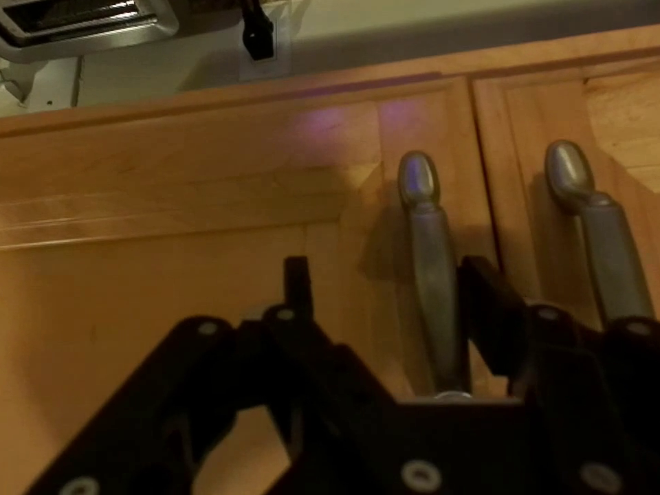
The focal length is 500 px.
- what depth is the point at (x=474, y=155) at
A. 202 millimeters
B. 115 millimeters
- A
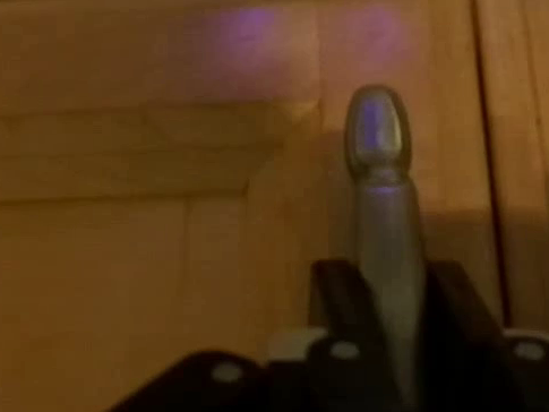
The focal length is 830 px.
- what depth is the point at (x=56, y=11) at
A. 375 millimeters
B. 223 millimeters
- B
